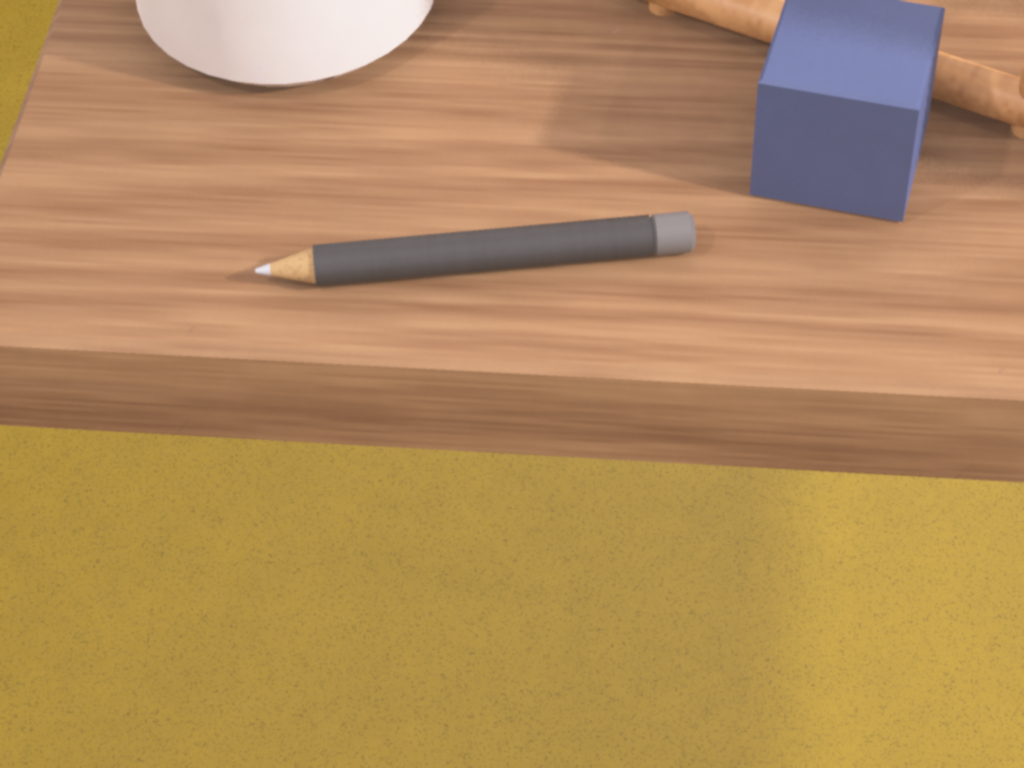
For this image, determine the depth of the block at 845,104.
45.4 cm
Compute the depth of the pen at 489,249 in camera coordinates.
46.2 cm
From the camera's point of view, is pixel 779,102 more than 60 cm away?
no
How far back from the lens is pixel 844,403?
44.9 cm
